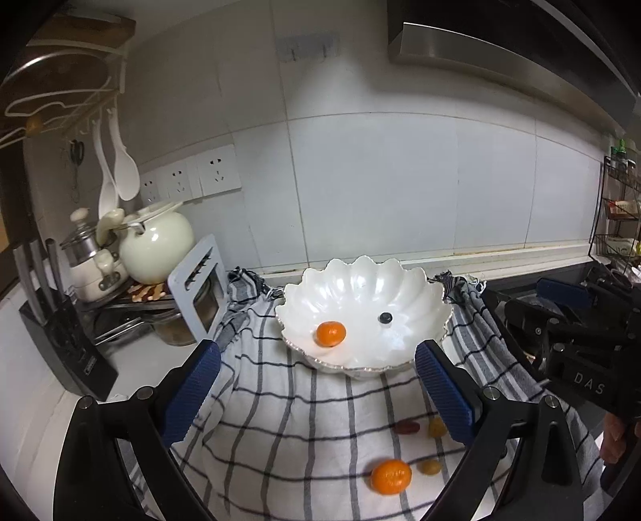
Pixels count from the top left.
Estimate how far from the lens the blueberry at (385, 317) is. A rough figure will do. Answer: Estimated at 16 in.
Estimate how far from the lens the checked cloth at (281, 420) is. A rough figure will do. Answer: Estimated at 11 in.
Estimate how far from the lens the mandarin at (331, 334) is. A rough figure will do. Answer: Estimated at 14 in.
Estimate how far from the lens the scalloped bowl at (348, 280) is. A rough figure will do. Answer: Estimated at 19 in.
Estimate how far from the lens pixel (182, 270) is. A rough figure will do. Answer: Estimated at 13 in.
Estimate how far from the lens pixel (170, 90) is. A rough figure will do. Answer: Estimated at 13 in.
